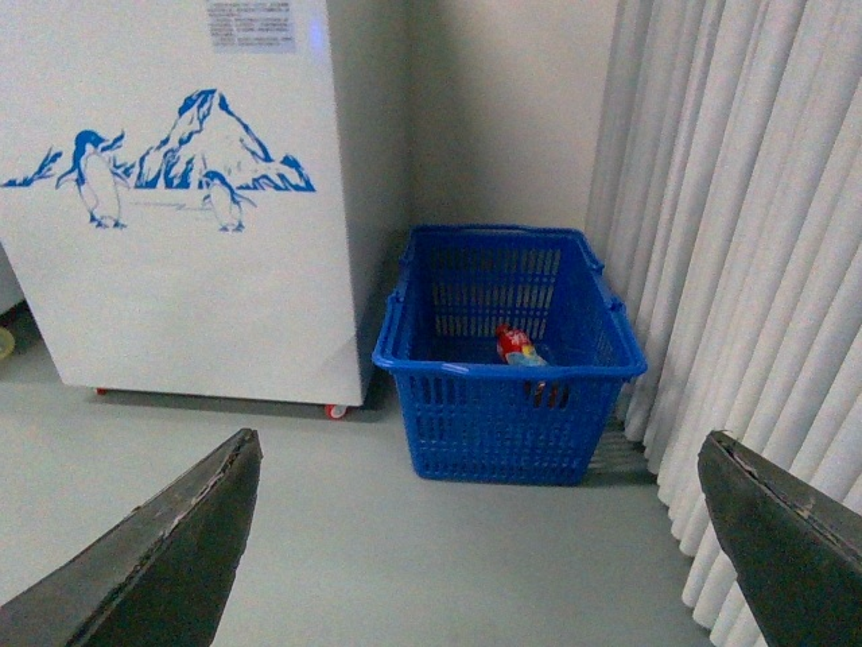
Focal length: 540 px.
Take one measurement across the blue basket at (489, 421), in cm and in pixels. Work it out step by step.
True size ≈ 33.7 cm
Edge pixels: (375, 350), (643, 358)
Apparent size = √((643 - 375)² + (358 - 350)²) = 268 px
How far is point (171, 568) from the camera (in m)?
0.073
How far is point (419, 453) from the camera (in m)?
0.803
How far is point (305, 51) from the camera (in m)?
0.616
